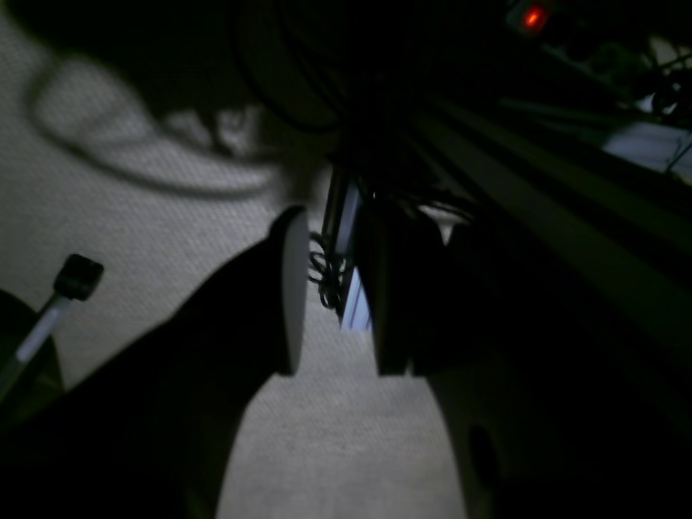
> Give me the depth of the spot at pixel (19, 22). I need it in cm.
47.5 cm
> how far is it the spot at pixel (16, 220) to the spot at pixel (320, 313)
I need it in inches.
19.0 in
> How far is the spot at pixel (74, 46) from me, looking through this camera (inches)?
19.2 in
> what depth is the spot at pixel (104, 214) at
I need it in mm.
584 mm
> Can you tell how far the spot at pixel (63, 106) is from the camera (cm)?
51.6 cm
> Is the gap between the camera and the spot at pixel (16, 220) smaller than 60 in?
yep
